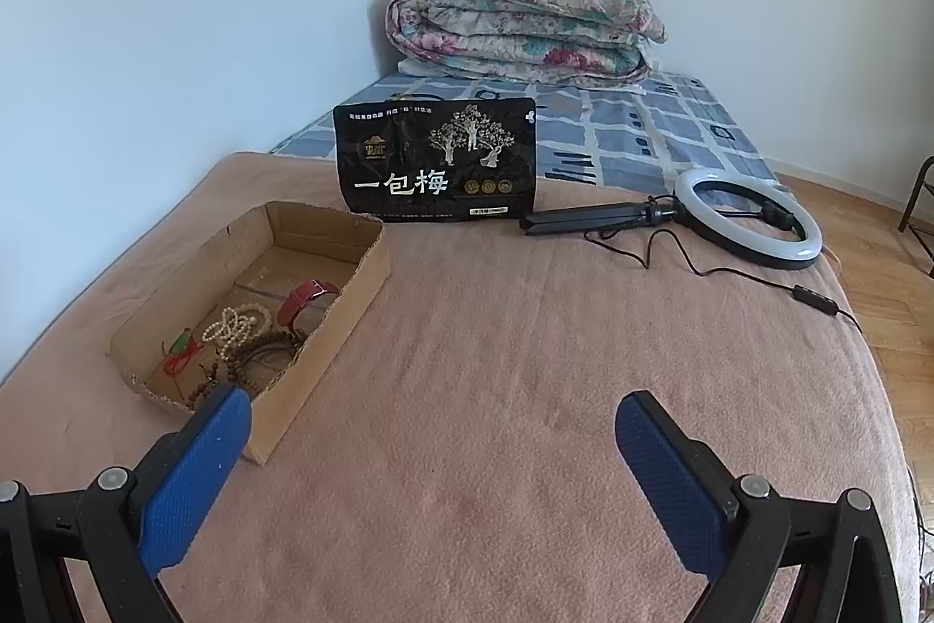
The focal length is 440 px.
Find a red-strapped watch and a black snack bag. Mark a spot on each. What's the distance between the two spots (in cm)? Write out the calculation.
Red-strapped watch: at (311, 289), depth ≈ 36.1 cm
Black snack bag: at (415, 156), depth ≈ 51.0 cm
Offset in the image plane ≈ 16.8 cm
Depth offset = 51.0 - 36.1 = 14.9 cm
Straight-line distance = √(offset in the image plane² + depth offset²) = √(16.8² + 14.9²) = 22.5 cm
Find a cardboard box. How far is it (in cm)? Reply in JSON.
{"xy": [280, 244], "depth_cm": 50.8}
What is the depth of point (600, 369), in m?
0.351
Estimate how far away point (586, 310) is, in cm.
41.2
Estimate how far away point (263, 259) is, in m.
0.488
